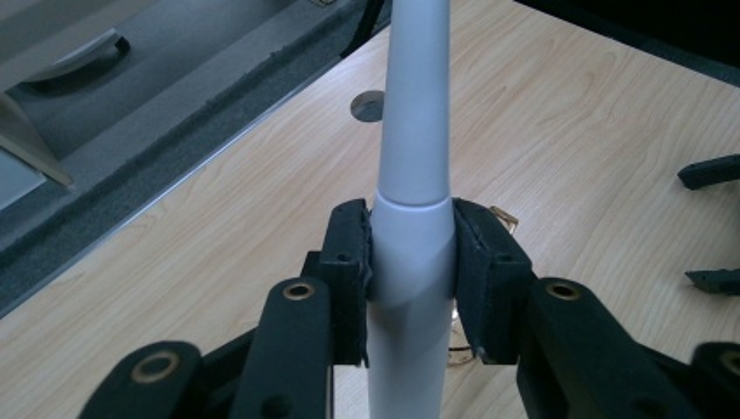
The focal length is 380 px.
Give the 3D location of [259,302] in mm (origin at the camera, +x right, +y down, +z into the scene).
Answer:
(-97, 81, 330)

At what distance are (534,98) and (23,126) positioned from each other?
1.656m

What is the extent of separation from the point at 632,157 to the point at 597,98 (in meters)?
0.079

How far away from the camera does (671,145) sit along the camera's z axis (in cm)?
35.5

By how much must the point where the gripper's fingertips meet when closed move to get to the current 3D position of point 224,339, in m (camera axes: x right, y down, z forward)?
(-0.133, 0.102, 0.205)

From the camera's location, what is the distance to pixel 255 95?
4.447ft

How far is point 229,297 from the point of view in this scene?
336 mm

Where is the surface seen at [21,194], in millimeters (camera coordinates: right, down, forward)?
(-1097, -48, 1184)

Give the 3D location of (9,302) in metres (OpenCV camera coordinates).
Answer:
(-1.027, 0.265, 1.073)

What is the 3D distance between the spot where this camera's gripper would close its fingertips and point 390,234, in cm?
2.5

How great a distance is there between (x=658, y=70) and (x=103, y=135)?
1.569 metres

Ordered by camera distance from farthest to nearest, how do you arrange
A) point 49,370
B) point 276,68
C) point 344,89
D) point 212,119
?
point 276,68 > point 212,119 > point 344,89 > point 49,370

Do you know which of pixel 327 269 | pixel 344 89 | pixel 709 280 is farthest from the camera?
pixel 344 89

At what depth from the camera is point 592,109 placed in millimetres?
387

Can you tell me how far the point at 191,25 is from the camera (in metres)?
1.595

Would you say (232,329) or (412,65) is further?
(232,329)

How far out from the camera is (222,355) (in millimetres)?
66

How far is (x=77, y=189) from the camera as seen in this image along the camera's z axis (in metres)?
1.226

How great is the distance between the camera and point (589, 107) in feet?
1.275

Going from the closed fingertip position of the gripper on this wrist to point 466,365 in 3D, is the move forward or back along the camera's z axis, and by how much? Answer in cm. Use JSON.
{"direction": "forward", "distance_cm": 17.2}

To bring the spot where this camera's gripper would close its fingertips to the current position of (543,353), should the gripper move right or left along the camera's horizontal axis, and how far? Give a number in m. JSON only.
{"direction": "right", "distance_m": 0.020}

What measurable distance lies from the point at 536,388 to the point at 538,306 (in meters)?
0.015

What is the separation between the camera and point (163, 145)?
4.227ft

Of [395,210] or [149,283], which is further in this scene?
[149,283]

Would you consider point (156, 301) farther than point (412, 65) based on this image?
Yes

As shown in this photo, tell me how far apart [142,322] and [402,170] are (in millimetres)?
345

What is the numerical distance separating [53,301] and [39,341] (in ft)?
0.120
